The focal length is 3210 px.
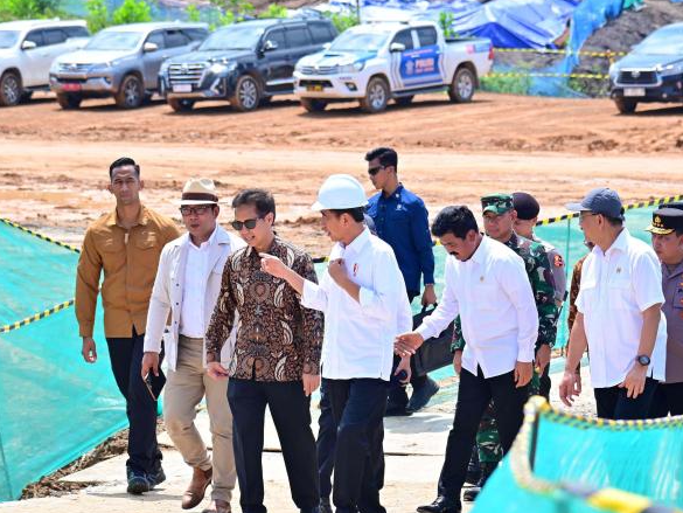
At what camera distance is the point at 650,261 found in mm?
15969

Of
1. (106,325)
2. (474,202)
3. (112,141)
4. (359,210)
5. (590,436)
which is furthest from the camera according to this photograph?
(112,141)

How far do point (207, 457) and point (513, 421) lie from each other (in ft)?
7.01

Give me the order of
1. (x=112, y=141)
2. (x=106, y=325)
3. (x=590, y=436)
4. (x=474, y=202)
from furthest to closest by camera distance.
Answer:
(x=112, y=141)
(x=474, y=202)
(x=106, y=325)
(x=590, y=436)

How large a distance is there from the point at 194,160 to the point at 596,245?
1540 inches

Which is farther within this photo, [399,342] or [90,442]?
[90,442]

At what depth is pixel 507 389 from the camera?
17.0 metres

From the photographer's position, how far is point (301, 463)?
16548mm

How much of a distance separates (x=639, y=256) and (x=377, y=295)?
1.36m

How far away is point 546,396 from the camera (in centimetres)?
1864

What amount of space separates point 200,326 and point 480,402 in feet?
5.39

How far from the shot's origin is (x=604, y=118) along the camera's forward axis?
61359 mm

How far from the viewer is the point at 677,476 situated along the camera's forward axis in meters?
11.9

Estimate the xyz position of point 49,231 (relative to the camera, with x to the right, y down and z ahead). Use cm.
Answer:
(-385, -32, 4237)

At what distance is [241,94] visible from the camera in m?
67.9

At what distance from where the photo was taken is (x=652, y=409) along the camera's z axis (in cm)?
1686

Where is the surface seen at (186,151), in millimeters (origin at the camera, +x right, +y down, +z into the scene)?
(-2804, -1897, 58004)

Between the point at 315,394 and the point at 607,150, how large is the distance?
30.9 metres

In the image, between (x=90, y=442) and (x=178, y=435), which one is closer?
(x=178, y=435)

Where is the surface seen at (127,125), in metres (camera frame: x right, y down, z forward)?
(-4.43, -2.71, 66.58)

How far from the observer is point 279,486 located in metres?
19.9

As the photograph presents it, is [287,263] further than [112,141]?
No

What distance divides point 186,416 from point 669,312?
9.27 ft
